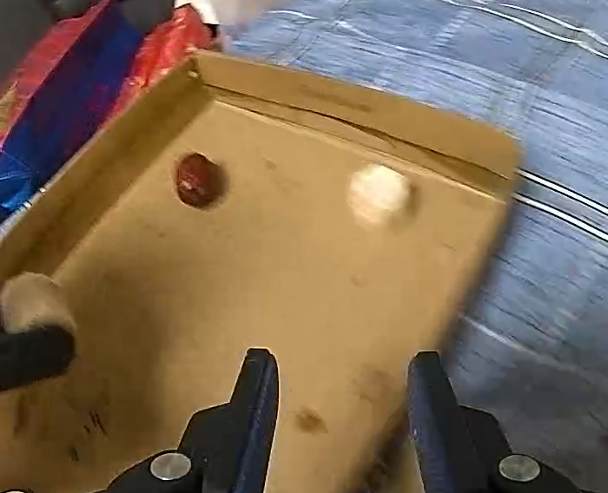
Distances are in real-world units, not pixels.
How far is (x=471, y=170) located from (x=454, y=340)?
0.082 meters

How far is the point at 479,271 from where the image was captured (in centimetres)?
22.6

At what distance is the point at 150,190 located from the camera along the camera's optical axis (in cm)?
29.4

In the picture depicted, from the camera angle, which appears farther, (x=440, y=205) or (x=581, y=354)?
(x=440, y=205)

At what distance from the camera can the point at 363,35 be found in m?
0.340

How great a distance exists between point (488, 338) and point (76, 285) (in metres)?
0.206

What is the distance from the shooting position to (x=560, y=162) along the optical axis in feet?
0.816

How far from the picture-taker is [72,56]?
2.121 ft

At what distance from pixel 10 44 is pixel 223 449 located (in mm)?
1040

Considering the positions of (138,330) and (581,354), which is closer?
(581,354)

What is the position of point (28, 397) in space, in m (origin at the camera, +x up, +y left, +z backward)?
(-0.075, 0.136, -0.231)

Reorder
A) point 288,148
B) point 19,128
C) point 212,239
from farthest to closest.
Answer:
point 19,128 > point 288,148 > point 212,239

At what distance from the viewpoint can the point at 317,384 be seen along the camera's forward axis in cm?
21.0

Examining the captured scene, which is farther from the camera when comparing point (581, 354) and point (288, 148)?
point (288, 148)

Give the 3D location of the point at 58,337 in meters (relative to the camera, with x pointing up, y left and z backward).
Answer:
(-0.032, 0.086, -0.171)

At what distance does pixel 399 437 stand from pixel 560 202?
0.446 feet

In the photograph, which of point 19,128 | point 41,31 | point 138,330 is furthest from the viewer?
point 41,31

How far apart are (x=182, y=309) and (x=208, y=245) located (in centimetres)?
3.6

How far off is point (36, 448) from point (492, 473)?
0.714 feet

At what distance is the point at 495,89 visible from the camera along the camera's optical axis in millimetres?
271

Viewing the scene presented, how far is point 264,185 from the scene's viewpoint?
0.908 ft

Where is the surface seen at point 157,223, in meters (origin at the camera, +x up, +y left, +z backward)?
(0.012, 0.078, -0.277)

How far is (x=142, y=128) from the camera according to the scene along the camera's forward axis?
29.7cm
